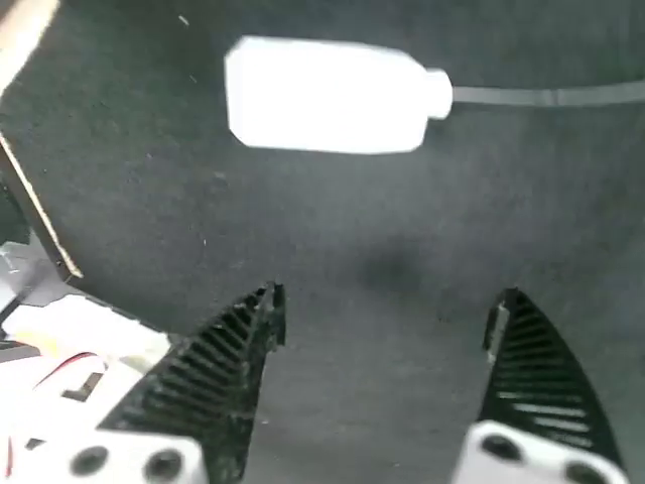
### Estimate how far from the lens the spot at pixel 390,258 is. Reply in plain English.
18.0 cm, roughly.

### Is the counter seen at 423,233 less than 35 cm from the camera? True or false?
True

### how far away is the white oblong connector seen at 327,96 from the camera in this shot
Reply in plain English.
Roughly 11.5 cm.

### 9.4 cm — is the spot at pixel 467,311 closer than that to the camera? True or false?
False

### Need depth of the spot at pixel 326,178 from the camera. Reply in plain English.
Close to 16.4 cm.

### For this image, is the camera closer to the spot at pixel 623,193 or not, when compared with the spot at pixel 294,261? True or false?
True

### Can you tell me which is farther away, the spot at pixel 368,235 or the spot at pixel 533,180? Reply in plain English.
the spot at pixel 368,235

